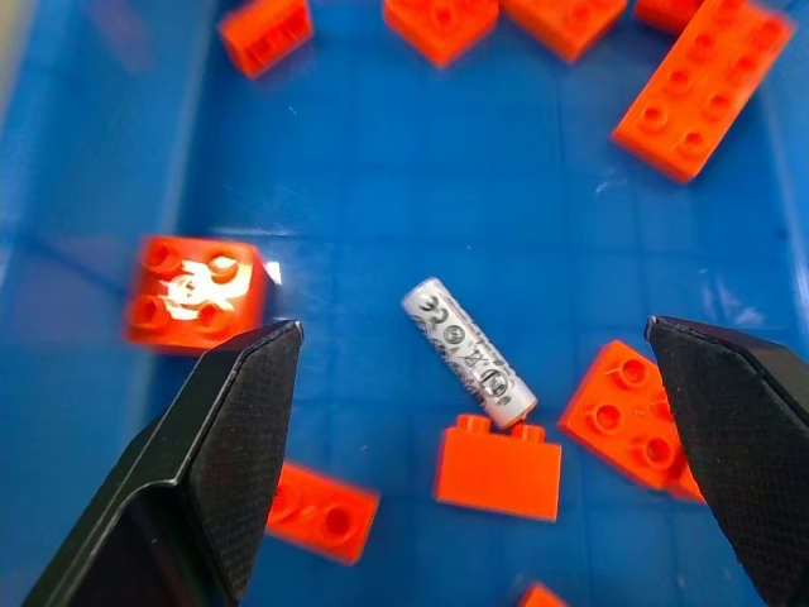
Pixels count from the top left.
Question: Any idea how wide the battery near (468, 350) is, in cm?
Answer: 1.4 cm.

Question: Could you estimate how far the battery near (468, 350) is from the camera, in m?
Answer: 0.147 m.

